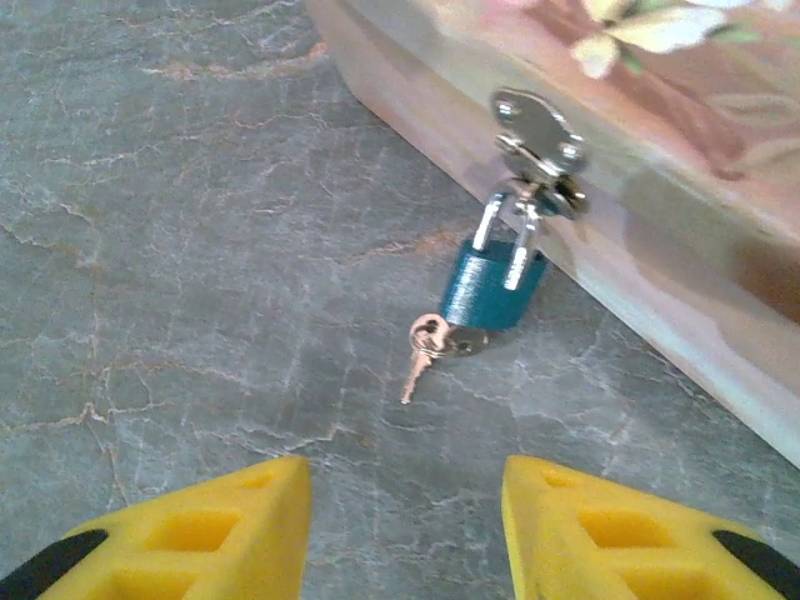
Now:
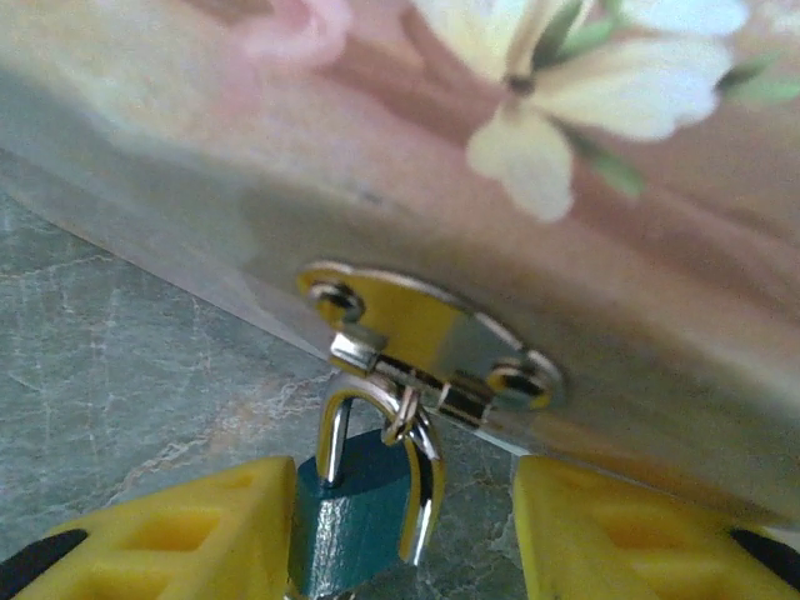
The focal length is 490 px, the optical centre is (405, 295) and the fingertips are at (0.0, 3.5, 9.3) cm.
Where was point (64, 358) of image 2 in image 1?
[348, 180]
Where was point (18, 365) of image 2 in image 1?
[325, 179]
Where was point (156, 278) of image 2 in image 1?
[409, 144]
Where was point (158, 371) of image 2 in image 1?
[397, 200]
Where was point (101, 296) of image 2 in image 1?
[376, 150]
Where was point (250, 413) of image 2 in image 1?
[443, 237]
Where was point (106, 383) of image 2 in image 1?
[367, 200]
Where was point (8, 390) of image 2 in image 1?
[317, 190]
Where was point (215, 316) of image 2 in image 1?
[438, 175]
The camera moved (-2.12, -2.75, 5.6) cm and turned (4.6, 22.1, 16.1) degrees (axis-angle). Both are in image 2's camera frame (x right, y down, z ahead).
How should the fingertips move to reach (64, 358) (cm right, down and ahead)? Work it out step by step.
Same point in image 1: (348, 180)
Lens distortion: small
Corrected for the turn = (348, 180) rotated by (-4.6, -22.1, -16.1) degrees = (112, 259)
Parallax in y = 259 - 358 = -99 px
Pixels from centre = 259 - 295 = -36 px
Depth = (focal length * move down - pixels from centre * move ahead) / parallax = (490 * (-2.75) - (-36) * 5.6) / (-99) = (-1347.5 - (-201.6)) / (-99) = -1145.9 / (-99) = 11.6 cm
Right of the camera = (x - centre x) * depth / focal length = (64 - 405) * 11.6 / 490 = -8.1 cm
Down from the camera = (y - centre y) * depth / focal length = (358 - 295) * 11.6 / 490 = 1.5 cm
From the fingertips = (right, down, depth) - fingertips = (-8.1, 1.5, 11.6) - (0.0, 3.5, 9.3) = (-8.1, -2.0, 2.3) cm
Between the fingers? no
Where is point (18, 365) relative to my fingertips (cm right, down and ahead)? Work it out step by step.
Same point in image 1: (325, 179)
Lens distortion: small
Corrected for the turn = (325, 179) rotated by (-4.6, -22.1, -16.1) degrees = (82, 264)
Parallax in y = 264 - 365 = -101 px
Pixels from centre = 264 - 295 = -31 px
Depth = (focal length * move down - pixels from centre * move ahead) / parallax = (490 * (-2.75) - (-31) * 5.6) / (-101) = (-1347.5 - (-173.6)) / (-101) = -1173.9 / (-101) = 11.6 cm
Right of the camera: about -9.3 cm
Down from the camera: about 1.7 cm
From the fingertips = (right, down, depth) - fingertips = (-9.3, 1.7, 11.6) - (0.0, 3.5, 9.3) = (-9.3, -1.8, 2.3) cm
Between the fingers? no
